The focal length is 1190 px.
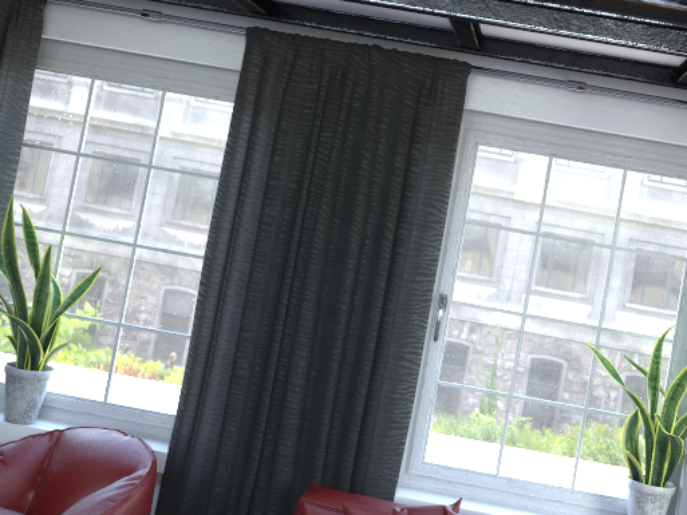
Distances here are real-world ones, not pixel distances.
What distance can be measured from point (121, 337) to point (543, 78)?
211 centimetres

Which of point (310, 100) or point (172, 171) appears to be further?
point (172, 171)

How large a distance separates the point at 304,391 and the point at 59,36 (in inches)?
71.7

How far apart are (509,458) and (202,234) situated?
1.61 m

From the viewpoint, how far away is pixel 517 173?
4.98 m

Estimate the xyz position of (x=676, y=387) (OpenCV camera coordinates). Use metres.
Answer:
(1.29, 0.51, 4.58)

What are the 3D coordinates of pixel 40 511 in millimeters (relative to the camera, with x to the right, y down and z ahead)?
(-1096, 920, 4636)

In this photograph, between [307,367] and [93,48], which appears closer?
[307,367]

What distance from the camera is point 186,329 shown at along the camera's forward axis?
206 inches

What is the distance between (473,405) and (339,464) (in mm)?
616

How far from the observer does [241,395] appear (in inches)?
194

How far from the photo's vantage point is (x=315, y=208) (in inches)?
192

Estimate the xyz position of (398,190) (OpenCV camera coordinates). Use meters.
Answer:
(0.22, -0.27, 4.78)

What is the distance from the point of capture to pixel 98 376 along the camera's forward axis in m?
5.29

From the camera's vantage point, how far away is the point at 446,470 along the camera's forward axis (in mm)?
5042

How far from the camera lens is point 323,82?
4834 millimetres

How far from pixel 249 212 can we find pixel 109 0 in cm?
111

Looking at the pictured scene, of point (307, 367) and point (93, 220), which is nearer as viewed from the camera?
point (307, 367)

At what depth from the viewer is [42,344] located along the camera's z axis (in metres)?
5.13

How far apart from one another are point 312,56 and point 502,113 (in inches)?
32.2

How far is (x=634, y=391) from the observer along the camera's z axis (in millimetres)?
4936
